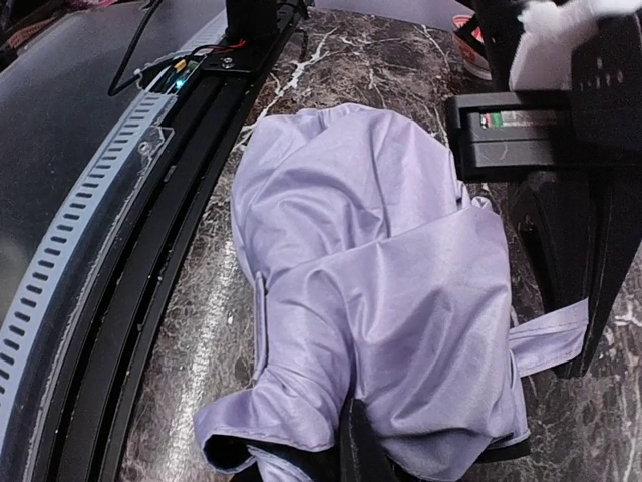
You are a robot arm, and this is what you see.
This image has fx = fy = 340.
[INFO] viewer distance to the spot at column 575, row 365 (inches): 3.7
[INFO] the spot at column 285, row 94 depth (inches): 12.5
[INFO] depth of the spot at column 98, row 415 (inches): 6.2
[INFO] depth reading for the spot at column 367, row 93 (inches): 12.9
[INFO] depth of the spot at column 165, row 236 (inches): 8.8
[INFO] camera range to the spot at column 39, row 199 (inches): 9.1
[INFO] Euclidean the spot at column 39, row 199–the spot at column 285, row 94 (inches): 9.9
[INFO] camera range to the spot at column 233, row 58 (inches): 13.3
